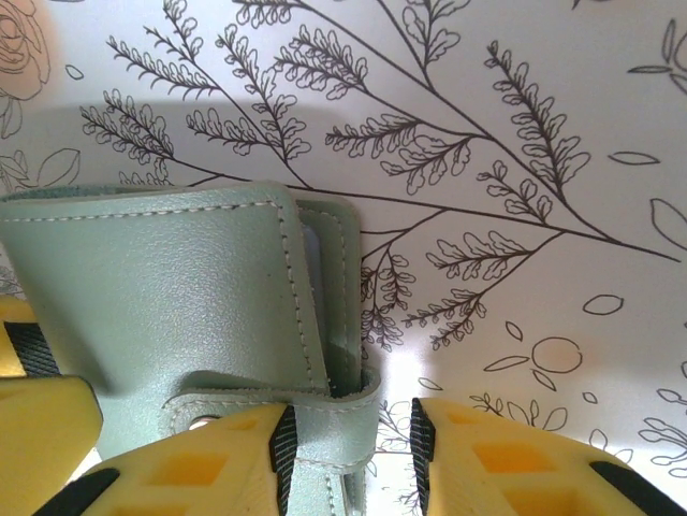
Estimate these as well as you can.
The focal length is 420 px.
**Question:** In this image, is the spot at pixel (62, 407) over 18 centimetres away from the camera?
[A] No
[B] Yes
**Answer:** A

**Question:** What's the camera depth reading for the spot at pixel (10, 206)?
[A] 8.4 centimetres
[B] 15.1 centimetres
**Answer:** A

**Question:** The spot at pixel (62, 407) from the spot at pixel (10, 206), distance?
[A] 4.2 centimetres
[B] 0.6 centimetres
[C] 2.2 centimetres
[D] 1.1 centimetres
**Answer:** A

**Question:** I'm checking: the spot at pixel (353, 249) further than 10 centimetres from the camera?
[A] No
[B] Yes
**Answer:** A

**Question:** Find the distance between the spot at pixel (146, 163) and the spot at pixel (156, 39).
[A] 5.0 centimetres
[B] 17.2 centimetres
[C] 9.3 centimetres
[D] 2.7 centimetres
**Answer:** D

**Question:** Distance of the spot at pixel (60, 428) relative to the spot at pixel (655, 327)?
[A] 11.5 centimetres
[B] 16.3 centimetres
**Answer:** A

